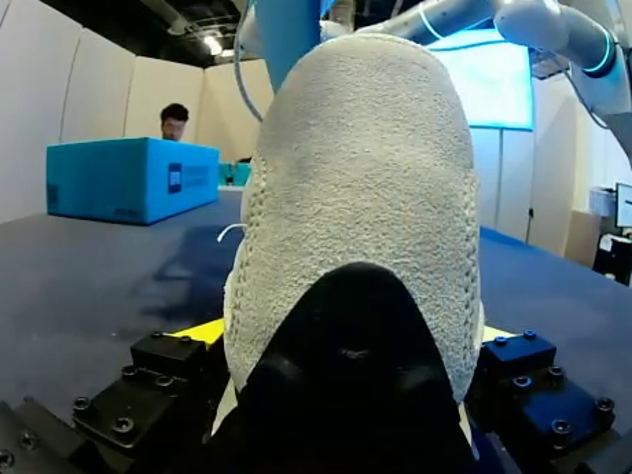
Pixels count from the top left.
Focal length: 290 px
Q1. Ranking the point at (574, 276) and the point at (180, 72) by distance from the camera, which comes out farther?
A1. the point at (180, 72)

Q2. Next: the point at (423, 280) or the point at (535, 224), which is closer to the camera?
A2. the point at (423, 280)

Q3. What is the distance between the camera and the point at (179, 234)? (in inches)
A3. 15.3 inches

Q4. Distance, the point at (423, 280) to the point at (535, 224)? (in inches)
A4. 113.2 inches

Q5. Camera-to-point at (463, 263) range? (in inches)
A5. 2.4 inches

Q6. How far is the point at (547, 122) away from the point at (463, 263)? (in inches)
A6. 121.9 inches

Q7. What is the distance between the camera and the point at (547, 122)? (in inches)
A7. 78.0 inches

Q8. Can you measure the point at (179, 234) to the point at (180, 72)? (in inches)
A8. 109.2 inches

